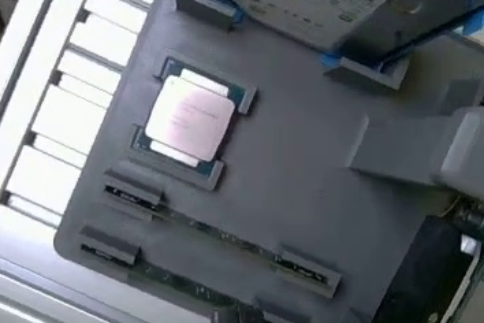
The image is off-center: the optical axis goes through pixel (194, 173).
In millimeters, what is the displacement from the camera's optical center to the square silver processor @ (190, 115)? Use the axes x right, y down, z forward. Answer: (-2, -32, 302)
